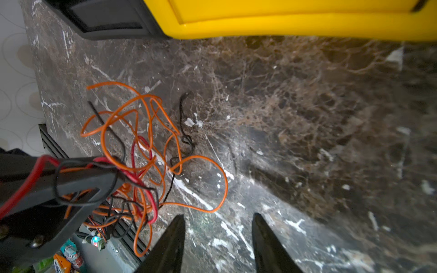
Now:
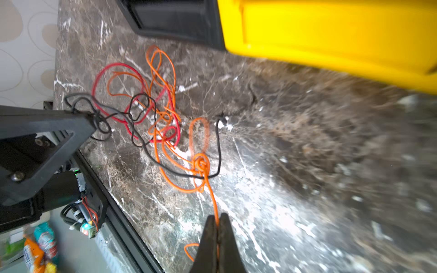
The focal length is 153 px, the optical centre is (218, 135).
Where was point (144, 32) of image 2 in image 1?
[89, 35]
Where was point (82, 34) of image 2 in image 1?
[50, 49]
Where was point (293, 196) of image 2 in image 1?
[276, 191]
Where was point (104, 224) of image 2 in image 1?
[111, 235]
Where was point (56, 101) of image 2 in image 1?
[48, 122]
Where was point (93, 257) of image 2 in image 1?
[111, 264]
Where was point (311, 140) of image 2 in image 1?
[286, 125]
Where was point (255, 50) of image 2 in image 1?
[193, 29]
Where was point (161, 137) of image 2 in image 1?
[142, 145]
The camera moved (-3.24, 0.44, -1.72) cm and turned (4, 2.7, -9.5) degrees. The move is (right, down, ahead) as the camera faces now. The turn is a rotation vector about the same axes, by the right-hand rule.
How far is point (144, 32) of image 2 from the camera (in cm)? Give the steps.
Same point in image 1: (89, 35)
Lens distortion: small, but non-square pixels can throw off triangulation
Depth: about 15.6 cm
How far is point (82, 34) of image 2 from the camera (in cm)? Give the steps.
Same point in image 1: (50, 49)
Lens distortion: small, but non-square pixels can throw off triangulation
Depth: about 30.0 cm
